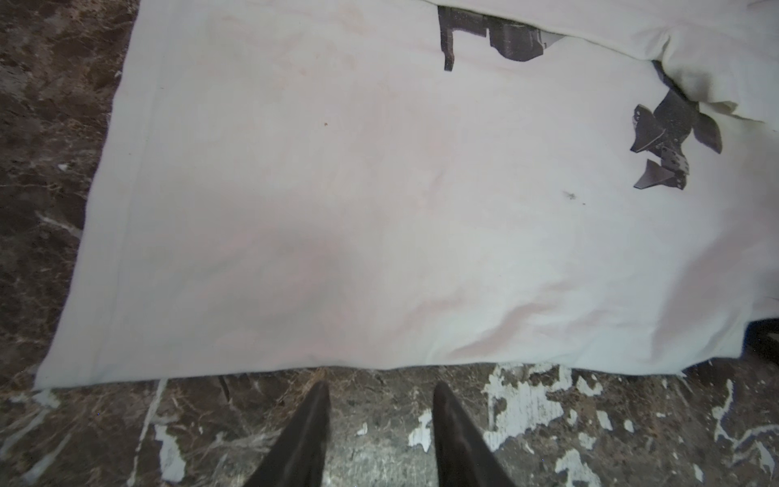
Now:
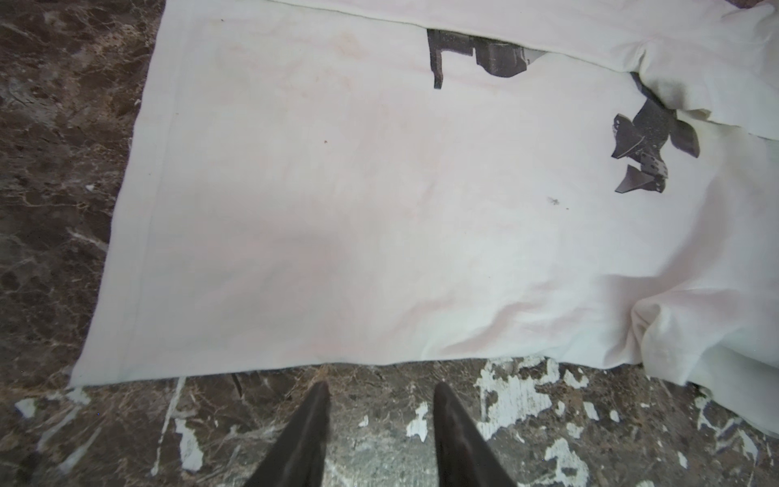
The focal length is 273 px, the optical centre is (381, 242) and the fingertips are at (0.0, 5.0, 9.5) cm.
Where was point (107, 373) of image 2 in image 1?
[78, 373]
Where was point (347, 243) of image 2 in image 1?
[347, 237]
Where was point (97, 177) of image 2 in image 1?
[71, 155]
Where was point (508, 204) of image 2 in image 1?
[521, 198]
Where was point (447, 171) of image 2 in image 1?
[456, 161]
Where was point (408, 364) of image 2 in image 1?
[411, 368]
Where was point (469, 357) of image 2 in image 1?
[477, 362]
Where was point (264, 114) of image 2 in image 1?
[258, 92]
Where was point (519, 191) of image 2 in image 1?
[532, 184]
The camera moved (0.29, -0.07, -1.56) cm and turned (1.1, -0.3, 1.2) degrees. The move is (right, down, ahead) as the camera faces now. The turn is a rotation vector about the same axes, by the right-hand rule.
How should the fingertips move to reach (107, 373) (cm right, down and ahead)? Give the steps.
In image 1: (78, 373)
Lens distortion: small
Corrected for the turn = (78, 373) rotated by (-1.1, 0.3, -1.2) degrees = (81, 385)
Parallax in x = 81 − 107 = -26 px
Pixels from centre = 81 − 381 = -300 px
Depth = (focal length × move right − pixels from centre × move ahead) ÷ parallax = (273 × 0.29 − (-300) × (-1.56)) ÷ (-26) = (79.17 − 468) ÷ (-26) = -388.83 ÷ (-26) = 15.0 cm
Right of the camera ≈ -15.1 cm
Down from the camera ≈ 6.8 cm
Offset = (right, down, depth) − fingertips = (-15.1, 6.8, 15.0) − (0.0, 5.0, 9.5) = (-15.1, 1.8, 5.5) cm
Between the fingers? no
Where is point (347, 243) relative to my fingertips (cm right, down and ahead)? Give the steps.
In image 1: (347, 237)
Lens distortion: small
Corrected for the turn = (347, 237) rotated by (-1.1, 0.3, -1.2) degrees = (348, 243)
Parallax in x = 348 − 347 = 1 px, too small to triangulate
Estimated depth ≈ 19.1 cm
Right of the camera = (x − centre x) × depth ÷ focal length = (347 − 381) × 19.1 ÷ 273 = -2.4 cm
Down from the camera = (y − centre y) × depth ÷ focal length = (243 − 242) × 19.1 ÷ 273 = 0.1 cm
Offset = (right, down, depth) − fingertips = (-2.4, 0.1, 19.1) − (0.0, 5.0, 9.5) = (-2.4, -4.9, 9.6) cm
Between the fingers? no
